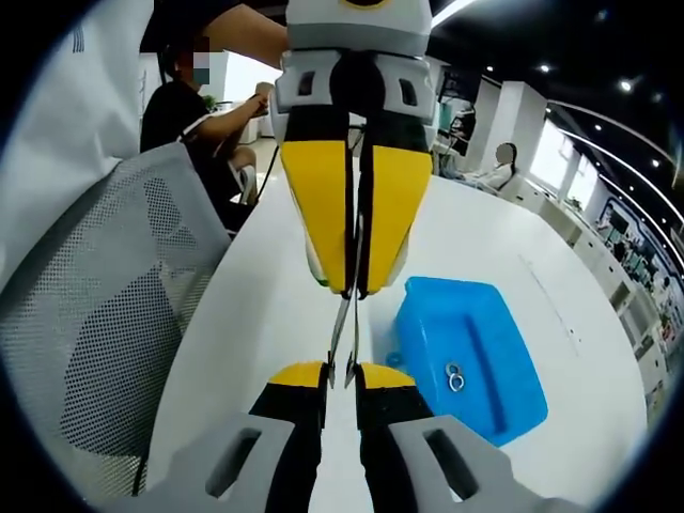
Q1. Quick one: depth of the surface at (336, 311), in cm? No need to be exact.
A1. 23cm

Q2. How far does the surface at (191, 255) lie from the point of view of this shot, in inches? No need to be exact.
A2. 9in

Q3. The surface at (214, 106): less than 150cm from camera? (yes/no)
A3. No

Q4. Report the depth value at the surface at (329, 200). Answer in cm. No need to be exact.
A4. 6cm

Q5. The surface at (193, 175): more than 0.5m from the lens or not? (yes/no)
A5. No

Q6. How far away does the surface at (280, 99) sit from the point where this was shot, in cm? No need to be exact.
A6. 7cm

